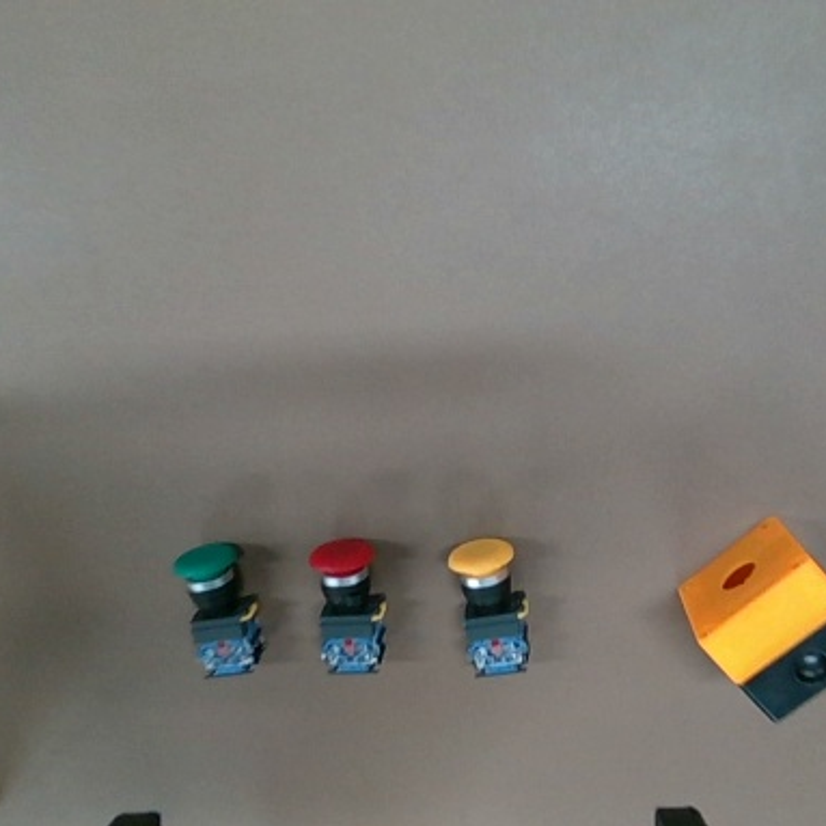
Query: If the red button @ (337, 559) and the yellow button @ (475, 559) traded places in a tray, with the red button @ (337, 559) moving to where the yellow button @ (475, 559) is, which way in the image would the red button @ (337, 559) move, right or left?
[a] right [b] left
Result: a
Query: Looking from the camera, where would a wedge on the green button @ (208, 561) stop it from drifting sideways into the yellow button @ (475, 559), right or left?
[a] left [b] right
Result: b
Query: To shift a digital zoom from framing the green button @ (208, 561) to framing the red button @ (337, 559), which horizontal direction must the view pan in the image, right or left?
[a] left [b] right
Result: b
